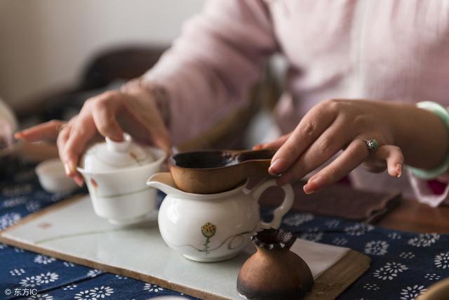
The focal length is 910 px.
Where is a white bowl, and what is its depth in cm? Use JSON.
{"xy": [54, 176], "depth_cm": 106.4}
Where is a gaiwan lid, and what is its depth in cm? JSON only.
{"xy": [115, 156], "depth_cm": 91.4}
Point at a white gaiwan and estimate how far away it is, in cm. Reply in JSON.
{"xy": [121, 179], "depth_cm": 90.5}
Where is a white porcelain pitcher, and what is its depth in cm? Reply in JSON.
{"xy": [212, 218], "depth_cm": 81.7}
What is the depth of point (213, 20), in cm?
119.5
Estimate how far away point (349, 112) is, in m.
0.87
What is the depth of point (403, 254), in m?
0.85
